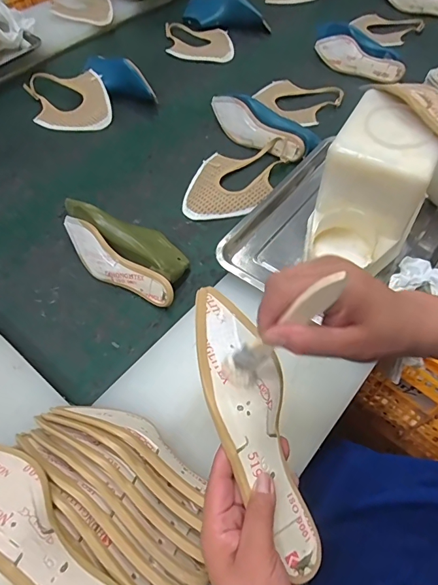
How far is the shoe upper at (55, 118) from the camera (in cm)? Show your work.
Edge pixels: (23, 88), (106, 88)
Physical span ≈ 19.5 cm
Span in the image = 106 - 23 = 83 px
Focal length ≈ 400 px
Depth = focal length * physical span / span in the image = 400 * 19.5 / 83 = 94.0 cm
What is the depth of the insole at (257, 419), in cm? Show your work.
Edge pixels: (225, 297), (290, 581)
Physical span ≈ 24.8 cm
Span in the image = sqrt((290 - 225)^2 + (581 - 297)^2) = 291 px
Depth = focal length * physical span / span in the image = 400 * 24.8 / 291 = 34.1 cm
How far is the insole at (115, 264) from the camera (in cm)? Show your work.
Edge pixels: (63, 223), (172, 302)
Physical span ≈ 21.9 cm
Span in the image = sqrt((172 - 63)^2 + (302 - 223)^2) = 135 px
Depth = focal length * physical span / span in the image = 400 * 21.9 / 135 = 64.9 cm
